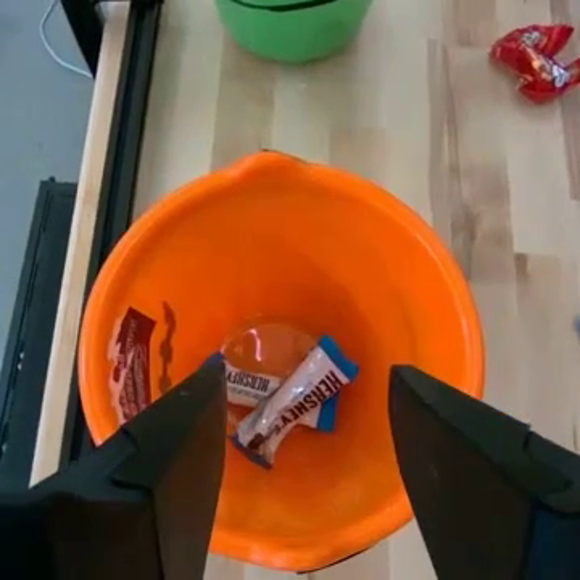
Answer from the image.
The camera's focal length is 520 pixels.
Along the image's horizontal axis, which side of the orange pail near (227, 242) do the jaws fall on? Right.
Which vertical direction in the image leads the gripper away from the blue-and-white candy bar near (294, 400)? Up.
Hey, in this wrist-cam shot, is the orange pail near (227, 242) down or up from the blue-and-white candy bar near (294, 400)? Up.
